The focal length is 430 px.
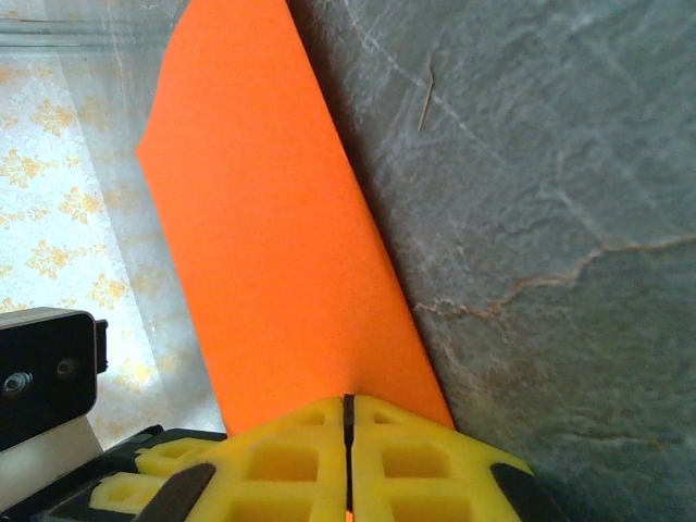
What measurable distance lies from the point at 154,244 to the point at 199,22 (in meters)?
0.236

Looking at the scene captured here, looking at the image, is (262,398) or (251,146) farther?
(262,398)

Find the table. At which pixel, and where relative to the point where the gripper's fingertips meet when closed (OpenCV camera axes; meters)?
(544,216), offset (0.022, -0.040, -0.044)

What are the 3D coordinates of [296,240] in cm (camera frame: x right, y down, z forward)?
(-1.3, -0.4, 9.6)

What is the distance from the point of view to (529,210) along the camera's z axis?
51mm

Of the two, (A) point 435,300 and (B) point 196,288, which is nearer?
(A) point 435,300

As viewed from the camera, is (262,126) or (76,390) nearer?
(262,126)

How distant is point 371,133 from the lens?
0.236ft

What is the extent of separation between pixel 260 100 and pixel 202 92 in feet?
0.103

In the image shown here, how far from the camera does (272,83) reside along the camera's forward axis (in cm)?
8.9

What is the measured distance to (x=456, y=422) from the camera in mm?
74

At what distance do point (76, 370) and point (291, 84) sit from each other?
0.487ft

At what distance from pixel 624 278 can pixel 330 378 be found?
0.070 meters

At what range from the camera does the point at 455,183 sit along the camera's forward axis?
0.060m

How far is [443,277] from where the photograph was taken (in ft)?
0.220

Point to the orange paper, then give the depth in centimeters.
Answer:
(272, 239), 10.4 centimeters

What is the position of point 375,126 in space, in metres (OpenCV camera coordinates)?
(0.004, -0.022, 0.070)

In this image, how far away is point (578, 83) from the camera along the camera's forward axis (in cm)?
4.3

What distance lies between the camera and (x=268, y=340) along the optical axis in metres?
0.120
